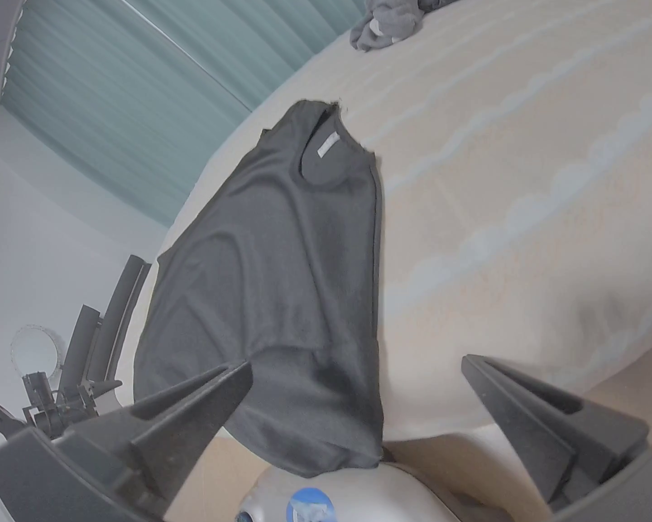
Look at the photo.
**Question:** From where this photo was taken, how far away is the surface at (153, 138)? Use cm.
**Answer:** Approximately 152.6 cm.

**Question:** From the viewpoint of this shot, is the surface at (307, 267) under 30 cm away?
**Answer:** yes

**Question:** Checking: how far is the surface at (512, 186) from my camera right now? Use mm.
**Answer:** It's about 93 mm away.

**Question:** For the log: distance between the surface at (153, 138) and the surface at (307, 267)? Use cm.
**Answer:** They're about 218.1 cm apart.

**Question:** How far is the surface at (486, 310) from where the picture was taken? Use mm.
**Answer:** I'd estimate 84 mm.

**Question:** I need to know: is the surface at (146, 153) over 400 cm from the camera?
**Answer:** no

